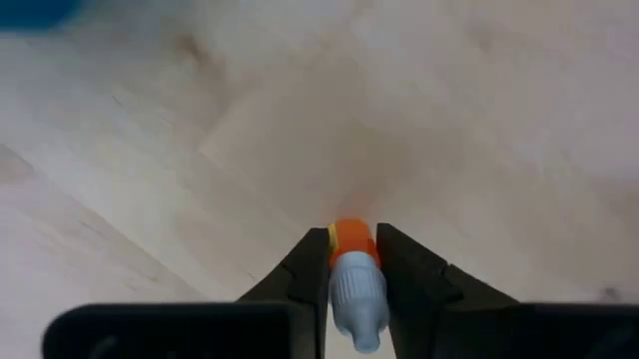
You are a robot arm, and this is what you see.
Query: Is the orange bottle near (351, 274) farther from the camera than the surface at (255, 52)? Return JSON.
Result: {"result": false}
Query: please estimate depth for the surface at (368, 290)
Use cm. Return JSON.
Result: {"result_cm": 7.7}
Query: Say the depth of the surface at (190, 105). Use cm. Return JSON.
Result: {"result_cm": 11.5}
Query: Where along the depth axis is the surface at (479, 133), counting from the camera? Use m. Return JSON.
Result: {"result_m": 0.120}
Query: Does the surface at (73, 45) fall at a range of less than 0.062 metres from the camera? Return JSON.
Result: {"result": false}
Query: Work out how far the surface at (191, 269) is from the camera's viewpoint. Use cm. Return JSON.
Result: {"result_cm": 13.4}
